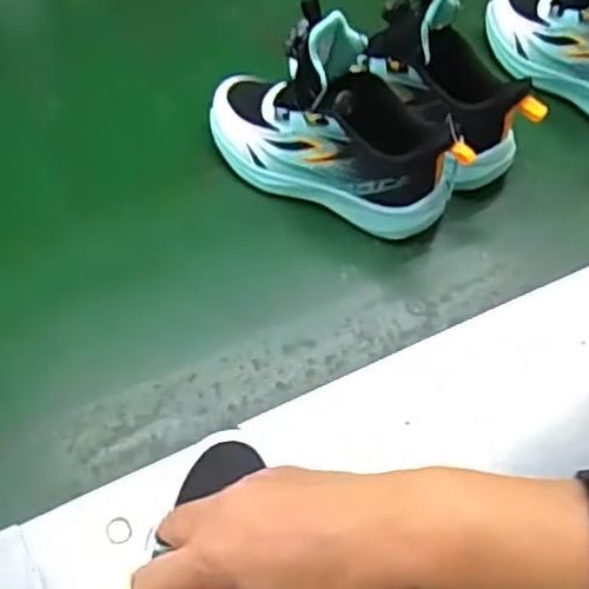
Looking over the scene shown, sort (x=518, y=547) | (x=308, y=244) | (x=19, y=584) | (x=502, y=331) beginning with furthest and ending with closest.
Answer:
(x=308, y=244)
(x=502, y=331)
(x=19, y=584)
(x=518, y=547)

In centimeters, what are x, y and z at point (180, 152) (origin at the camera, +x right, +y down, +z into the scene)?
(-9.9, -12.3, 65.3)

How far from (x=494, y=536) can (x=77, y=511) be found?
29.1cm

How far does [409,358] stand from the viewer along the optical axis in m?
0.534

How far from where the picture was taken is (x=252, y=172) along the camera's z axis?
621 millimetres

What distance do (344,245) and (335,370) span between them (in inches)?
4.69

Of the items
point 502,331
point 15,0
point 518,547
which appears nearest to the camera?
point 518,547

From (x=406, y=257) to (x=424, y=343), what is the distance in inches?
3.65

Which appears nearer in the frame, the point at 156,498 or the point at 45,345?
the point at 156,498

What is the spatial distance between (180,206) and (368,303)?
18.3 centimetres

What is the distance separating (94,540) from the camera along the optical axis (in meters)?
0.439

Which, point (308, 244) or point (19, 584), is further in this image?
point (308, 244)

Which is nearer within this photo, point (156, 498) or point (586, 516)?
point (586, 516)

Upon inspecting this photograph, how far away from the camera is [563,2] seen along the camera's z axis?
67.3cm

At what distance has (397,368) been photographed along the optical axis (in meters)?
0.526

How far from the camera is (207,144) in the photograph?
65.2 centimetres

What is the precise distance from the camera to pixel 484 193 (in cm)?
64.0

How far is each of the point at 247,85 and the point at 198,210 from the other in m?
0.112

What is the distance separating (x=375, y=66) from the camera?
60.7 cm

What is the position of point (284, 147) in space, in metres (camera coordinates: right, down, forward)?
(-0.008, -0.117, 0.598)

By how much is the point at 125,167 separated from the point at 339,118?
206 millimetres

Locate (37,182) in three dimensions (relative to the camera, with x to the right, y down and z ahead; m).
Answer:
(-0.221, -0.096, 0.641)

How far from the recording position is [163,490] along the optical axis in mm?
450
